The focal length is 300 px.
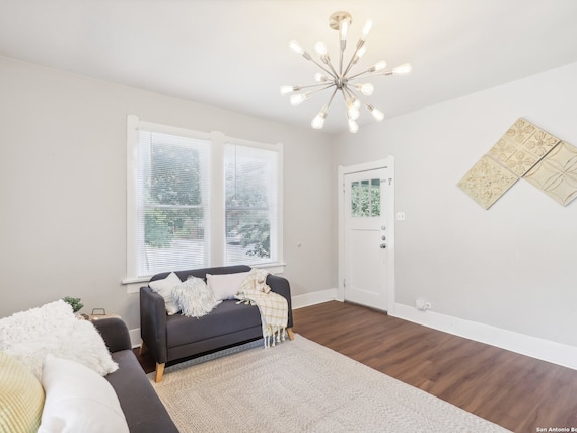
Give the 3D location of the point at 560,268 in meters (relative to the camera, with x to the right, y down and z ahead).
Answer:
(2.50, 0.47, 2.65)

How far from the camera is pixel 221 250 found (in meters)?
3.72

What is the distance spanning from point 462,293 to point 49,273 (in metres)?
4.20

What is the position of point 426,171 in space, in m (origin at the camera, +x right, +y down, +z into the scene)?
(1.73, -0.56, 3.67)

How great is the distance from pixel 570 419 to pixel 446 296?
1.61 m

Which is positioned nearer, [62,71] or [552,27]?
[552,27]

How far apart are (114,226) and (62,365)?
2008mm

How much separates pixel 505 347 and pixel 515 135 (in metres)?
2.14

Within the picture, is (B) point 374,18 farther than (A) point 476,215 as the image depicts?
No

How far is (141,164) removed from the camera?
322 centimetres

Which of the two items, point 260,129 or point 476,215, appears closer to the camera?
point 476,215

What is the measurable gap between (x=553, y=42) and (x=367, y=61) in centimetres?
142

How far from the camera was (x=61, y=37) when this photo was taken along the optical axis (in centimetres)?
233

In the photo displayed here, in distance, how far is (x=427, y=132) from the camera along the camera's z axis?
12.0 feet

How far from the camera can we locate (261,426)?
6.23ft

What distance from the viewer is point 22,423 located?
2.91 ft

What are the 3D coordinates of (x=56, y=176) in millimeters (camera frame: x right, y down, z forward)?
(-2128, -364, 2821)

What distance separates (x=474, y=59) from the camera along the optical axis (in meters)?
2.53

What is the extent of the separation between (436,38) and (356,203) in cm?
258

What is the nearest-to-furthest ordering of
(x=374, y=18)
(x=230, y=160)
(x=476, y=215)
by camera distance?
(x=374, y=18) → (x=476, y=215) → (x=230, y=160)

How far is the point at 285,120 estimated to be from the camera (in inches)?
164

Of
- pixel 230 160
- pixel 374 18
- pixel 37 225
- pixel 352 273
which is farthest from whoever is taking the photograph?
pixel 352 273

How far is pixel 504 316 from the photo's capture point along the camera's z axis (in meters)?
2.98
